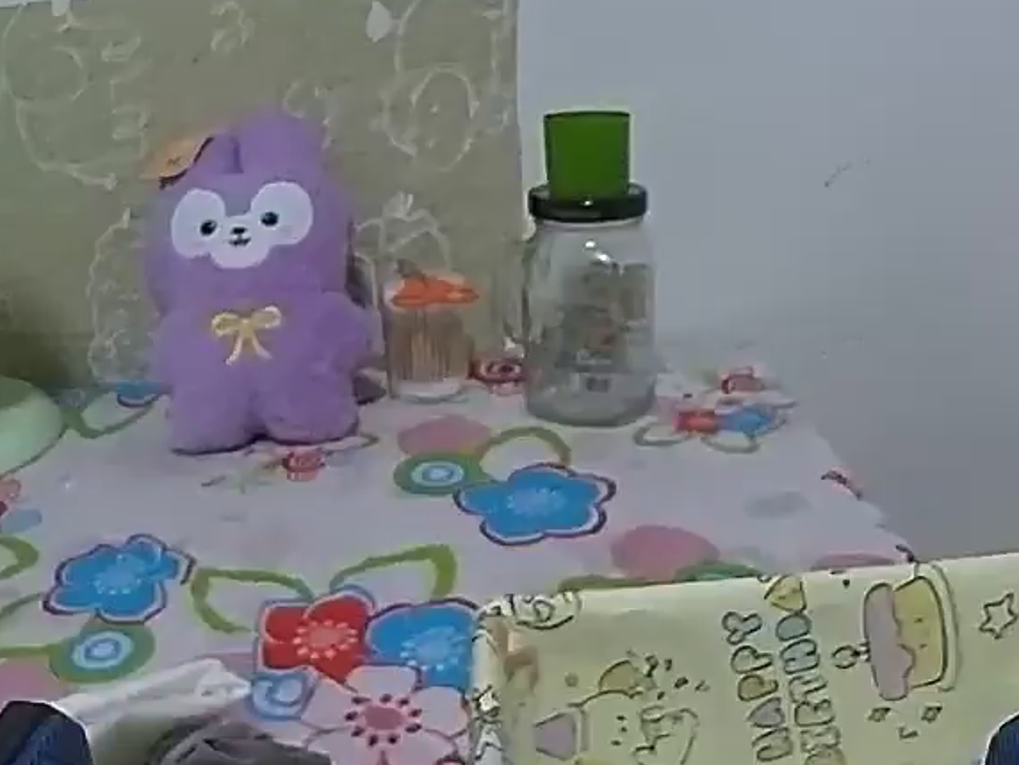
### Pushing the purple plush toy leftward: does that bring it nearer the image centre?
no

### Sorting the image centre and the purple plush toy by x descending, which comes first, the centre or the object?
the centre

